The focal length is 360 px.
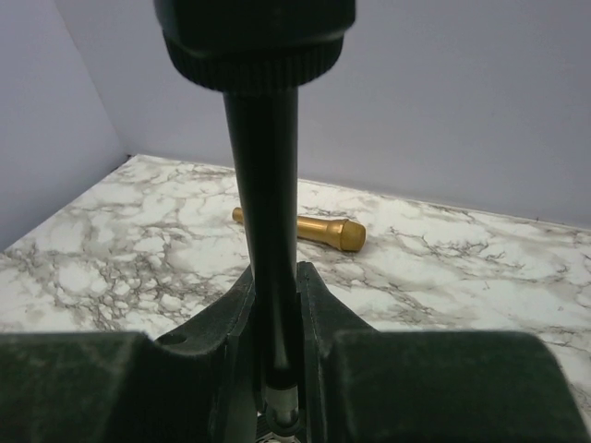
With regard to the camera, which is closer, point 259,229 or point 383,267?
point 259,229

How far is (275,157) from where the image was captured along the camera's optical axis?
0.06 meters

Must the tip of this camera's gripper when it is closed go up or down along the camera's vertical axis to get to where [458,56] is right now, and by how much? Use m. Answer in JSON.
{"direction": "up", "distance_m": 0.246}

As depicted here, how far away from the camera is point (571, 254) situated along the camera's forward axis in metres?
0.52

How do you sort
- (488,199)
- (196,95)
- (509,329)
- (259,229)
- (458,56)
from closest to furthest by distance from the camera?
(259,229) → (509,329) → (458,56) → (488,199) → (196,95)

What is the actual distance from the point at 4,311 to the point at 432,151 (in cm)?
71.6

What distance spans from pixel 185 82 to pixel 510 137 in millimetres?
584

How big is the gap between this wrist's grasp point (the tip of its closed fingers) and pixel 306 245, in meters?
0.44

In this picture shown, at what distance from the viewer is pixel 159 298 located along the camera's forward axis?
535 mm

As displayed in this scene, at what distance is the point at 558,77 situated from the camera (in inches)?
18.01

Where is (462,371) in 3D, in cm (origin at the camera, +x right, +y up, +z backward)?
(1.4, -1.3, -3.1)

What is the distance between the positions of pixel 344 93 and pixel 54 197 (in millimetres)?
648

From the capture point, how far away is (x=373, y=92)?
1.867ft

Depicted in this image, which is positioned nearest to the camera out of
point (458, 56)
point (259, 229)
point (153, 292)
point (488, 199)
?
point (259, 229)

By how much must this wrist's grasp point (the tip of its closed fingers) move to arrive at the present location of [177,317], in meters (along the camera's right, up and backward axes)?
(-0.162, -0.112, -0.358)

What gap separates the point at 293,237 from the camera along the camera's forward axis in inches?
2.92

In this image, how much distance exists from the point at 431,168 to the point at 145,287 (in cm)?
50.1

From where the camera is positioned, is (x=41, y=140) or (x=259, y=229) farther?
(x=41, y=140)

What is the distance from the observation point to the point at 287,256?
0.254ft

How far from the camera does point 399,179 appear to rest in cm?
65.0

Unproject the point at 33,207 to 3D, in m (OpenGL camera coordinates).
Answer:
(-0.544, 0.034, -0.738)

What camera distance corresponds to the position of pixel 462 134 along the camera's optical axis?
0.55 metres

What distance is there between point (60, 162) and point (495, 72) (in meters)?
0.83

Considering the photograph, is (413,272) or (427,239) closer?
(413,272)

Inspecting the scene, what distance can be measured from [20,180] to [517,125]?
88.5 cm

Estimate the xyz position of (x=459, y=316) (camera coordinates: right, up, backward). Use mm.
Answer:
(208, -119, -464)

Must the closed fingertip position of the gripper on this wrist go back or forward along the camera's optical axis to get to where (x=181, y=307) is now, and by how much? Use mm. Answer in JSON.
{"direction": "forward", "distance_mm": 370}
